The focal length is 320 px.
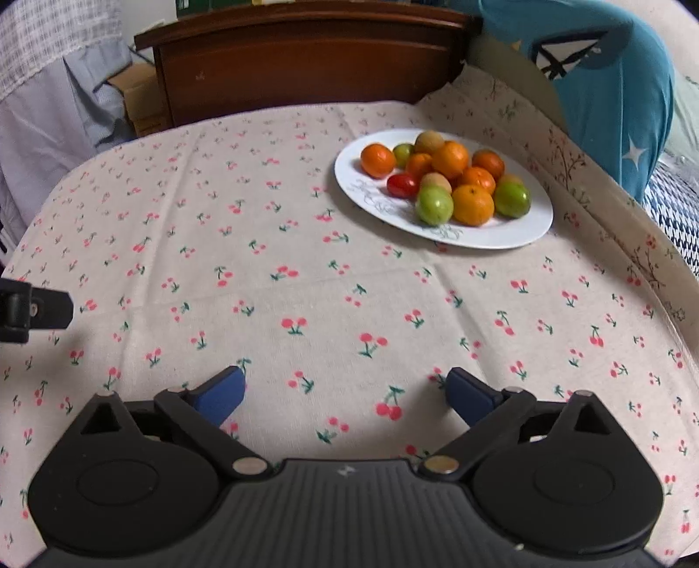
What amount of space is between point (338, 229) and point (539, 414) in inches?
7.42

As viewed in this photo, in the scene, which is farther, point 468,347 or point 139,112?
point 139,112

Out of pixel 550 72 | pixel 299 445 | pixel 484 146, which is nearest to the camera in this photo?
pixel 299 445

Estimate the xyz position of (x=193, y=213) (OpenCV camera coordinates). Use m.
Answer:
(-0.127, -0.067, 0.247)

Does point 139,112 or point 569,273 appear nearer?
point 569,273

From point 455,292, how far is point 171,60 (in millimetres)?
480

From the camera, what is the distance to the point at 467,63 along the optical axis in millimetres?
366

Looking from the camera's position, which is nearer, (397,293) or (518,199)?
(397,293)

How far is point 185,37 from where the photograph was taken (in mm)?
297

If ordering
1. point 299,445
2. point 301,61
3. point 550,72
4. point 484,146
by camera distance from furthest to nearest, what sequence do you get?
point 301,61, point 484,146, point 550,72, point 299,445

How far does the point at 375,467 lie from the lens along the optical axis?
0.183ft

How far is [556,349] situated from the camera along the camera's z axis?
168mm

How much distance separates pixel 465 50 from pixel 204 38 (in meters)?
0.376

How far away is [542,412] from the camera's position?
0.257ft

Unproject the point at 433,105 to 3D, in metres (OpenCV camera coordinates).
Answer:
(0.126, -0.269, 0.396)

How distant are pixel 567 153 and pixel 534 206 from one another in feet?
0.202

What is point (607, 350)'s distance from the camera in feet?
0.540

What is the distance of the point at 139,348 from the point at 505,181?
304 millimetres

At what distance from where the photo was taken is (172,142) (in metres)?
0.341

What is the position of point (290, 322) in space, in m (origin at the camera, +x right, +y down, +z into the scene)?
(-0.031, 0.016, 0.181)

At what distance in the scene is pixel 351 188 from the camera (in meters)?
0.247

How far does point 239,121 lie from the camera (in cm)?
37.0

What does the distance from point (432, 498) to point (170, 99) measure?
0.543 meters
